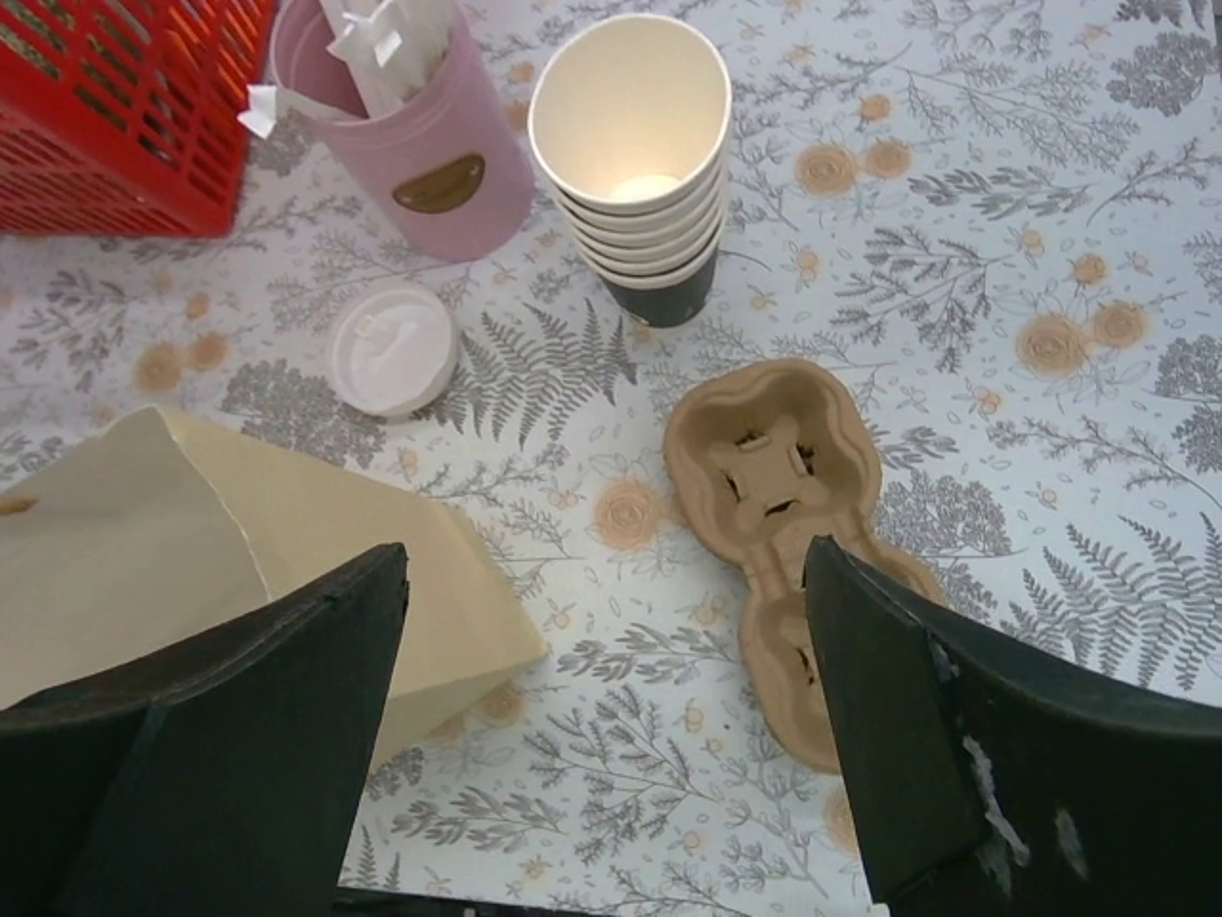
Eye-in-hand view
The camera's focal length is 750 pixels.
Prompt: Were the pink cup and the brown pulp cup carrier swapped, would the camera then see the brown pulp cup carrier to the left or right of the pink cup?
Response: Left

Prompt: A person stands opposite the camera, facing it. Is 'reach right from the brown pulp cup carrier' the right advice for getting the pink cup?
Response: Yes

